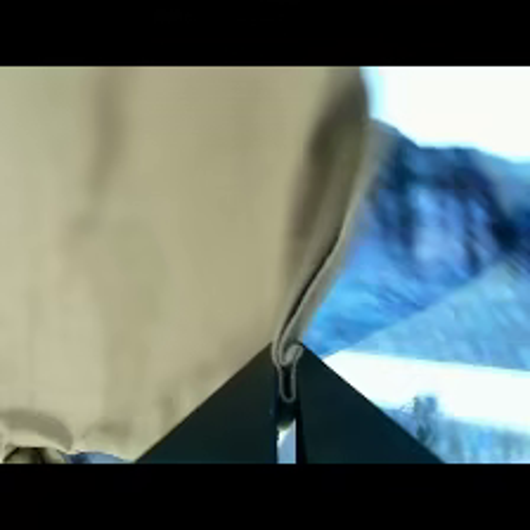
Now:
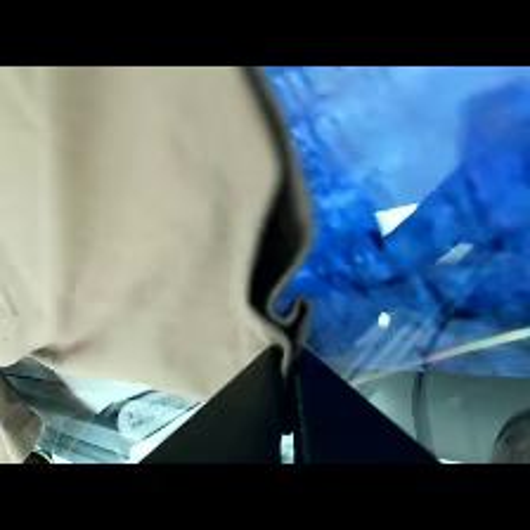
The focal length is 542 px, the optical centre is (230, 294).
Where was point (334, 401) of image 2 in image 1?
on the gripper
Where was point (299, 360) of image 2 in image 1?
on the gripper
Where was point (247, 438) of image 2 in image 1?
on the gripper
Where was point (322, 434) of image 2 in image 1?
on the gripper
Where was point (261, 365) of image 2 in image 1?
on the gripper
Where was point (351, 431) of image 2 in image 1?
on the gripper
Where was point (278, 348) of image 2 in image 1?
on the gripper
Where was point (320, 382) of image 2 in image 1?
on the gripper
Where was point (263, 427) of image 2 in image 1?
on the gripper
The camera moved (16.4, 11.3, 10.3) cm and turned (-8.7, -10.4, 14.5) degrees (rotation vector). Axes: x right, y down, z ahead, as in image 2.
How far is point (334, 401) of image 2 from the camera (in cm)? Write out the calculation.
Match in image 1: it moves with the camera, so can't triangulate
Depth by eye ≈ 12.4 cm
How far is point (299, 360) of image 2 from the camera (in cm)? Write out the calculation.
Match in image 1: it moves with the camera, so can't triangulate
Depth by eye ≈ 15.0 cm
